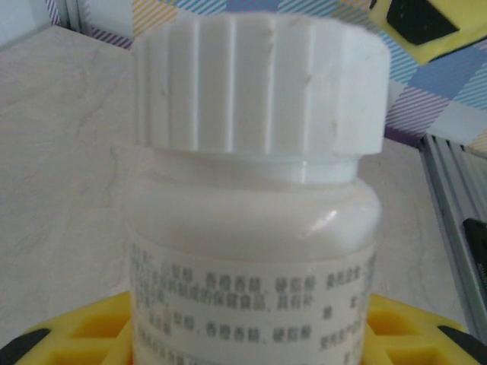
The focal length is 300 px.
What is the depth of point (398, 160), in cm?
50.6
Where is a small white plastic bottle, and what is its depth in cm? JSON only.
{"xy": [253, 213], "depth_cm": 4.7}
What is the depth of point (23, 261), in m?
0.268
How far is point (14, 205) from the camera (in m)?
0.300
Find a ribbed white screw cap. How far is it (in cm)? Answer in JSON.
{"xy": [257, 84], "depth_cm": 4.5}
